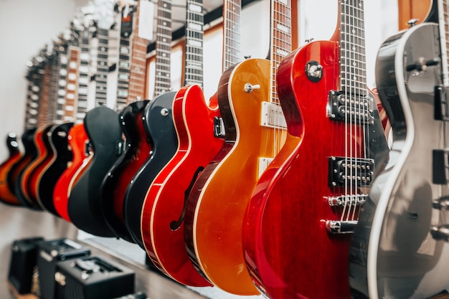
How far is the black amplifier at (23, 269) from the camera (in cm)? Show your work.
Opposite edges: (32, 237), (18, 293)
True size ≈ 35.6 cm
Apparent size = √((32 - 18)² + (293 - 237)²) = 58 px
Focal length ≈ 360 px
Distance from the camera = focal length · true size / apparent size = 360 · 35.6 / 58 = 221.0 cm
